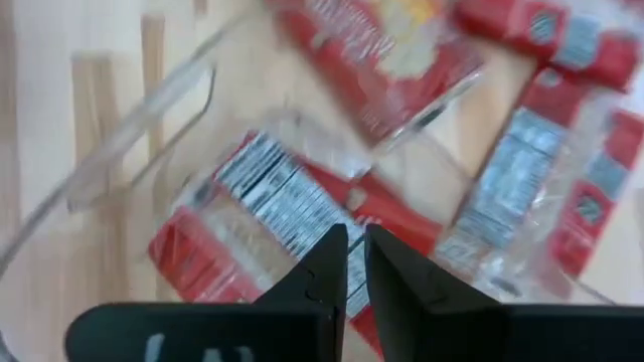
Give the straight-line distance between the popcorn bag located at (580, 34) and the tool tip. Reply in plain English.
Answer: Distance from the fingertips to the popcorn bag located at (580, 34): 262 mm.
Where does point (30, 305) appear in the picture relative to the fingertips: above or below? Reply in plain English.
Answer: Point (30, 305) appears below the fingertips in the picture.
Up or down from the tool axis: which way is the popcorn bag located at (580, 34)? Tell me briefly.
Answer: It's up in the gripper's frame.
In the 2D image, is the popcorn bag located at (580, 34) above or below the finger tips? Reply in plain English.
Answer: The popcorn bag located at (580, 34) appears above the finger tips in the 2D image.
